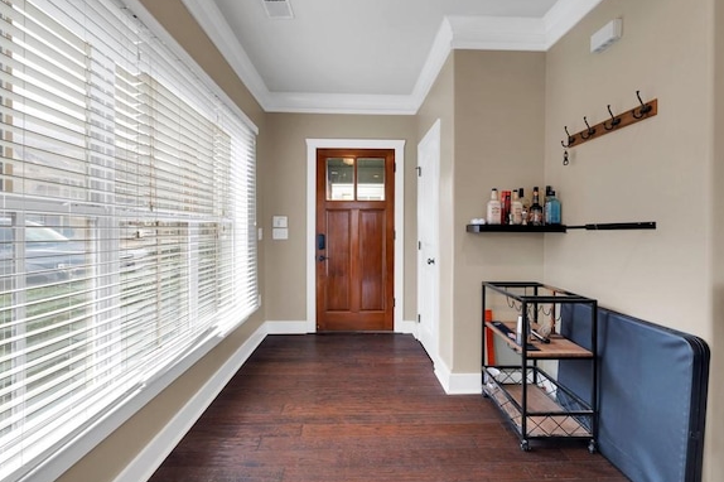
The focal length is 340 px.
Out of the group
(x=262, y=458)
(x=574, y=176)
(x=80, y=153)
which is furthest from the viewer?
(x=574, y=176)

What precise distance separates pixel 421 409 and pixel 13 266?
220 centimetres

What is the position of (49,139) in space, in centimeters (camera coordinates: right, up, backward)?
(-104, 34, -110)

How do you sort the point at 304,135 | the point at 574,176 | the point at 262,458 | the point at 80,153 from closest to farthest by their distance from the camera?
the point at 80,153 < the point at 262,458 < the point at 574,176 < the point at 304,135

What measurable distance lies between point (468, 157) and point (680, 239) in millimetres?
1275

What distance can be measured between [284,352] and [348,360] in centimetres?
66

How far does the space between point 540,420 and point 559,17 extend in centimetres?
260

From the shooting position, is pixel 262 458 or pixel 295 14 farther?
pixel 295 14

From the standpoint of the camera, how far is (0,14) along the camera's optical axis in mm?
955

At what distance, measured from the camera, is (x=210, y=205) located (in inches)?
93.8

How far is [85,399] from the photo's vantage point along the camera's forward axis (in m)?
1.28

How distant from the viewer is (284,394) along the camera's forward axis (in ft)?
8.12

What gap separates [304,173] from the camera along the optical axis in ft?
12.5

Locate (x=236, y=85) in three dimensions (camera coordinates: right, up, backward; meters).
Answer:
(-1.06, 1.31, -2.80)

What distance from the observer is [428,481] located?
1.67 meters

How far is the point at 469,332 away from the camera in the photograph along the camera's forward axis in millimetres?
2500

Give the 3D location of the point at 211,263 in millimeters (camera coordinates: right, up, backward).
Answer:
(-1085, -157, -2422)

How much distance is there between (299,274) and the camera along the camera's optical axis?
3.87m

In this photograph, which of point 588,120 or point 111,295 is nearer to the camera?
point 111,295

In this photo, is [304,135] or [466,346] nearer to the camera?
[466,346]

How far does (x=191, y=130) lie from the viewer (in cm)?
208

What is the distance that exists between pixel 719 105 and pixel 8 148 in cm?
253

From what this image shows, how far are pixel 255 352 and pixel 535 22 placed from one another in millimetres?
3584
